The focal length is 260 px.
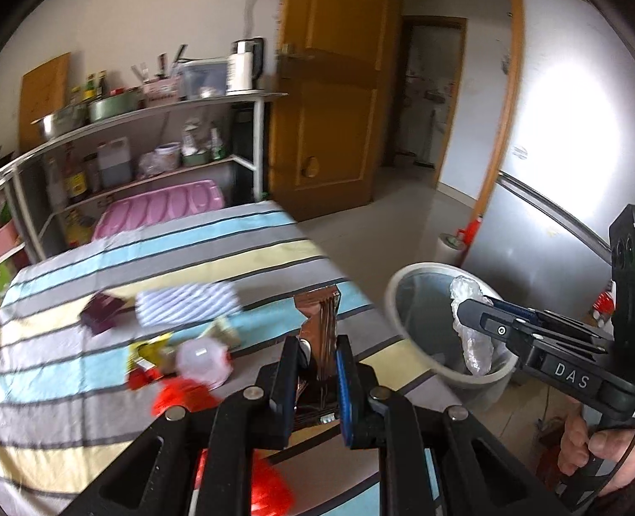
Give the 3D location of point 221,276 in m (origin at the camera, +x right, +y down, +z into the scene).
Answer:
(-0.118, 0.022, 0.301)

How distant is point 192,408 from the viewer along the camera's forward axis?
0.128 m

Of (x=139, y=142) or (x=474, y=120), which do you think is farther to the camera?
(x=474, y=120)

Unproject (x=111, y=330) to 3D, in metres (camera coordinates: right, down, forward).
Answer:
(-0.227, 0.075, 0.209)

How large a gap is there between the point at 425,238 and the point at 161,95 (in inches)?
62.89

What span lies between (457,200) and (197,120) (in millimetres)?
2361

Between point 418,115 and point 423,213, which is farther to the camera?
point 418,115

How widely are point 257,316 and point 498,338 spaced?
0.715ft

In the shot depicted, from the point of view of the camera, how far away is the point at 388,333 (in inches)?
9.96

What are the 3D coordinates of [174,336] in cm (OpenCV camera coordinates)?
(-14.3, 7.6, 22.0)

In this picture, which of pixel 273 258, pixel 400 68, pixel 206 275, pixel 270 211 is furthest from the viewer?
pixel 400 68

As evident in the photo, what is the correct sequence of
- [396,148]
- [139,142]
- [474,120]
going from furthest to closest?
[396,148]
[474,120]
[139,142]

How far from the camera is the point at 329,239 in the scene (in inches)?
53.83

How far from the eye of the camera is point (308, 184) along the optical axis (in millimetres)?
1371

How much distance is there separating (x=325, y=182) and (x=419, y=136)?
2.493 m

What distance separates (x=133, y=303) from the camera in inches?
9.68

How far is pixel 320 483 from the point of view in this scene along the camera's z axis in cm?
13.0

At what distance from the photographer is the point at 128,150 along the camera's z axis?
2.731 feet

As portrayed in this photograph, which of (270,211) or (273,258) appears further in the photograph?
(270,211)

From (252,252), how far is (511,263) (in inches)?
29.24

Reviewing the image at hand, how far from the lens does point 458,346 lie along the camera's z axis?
0.436 meters

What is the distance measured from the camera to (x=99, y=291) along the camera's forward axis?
0.251m

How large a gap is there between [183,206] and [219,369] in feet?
2.745
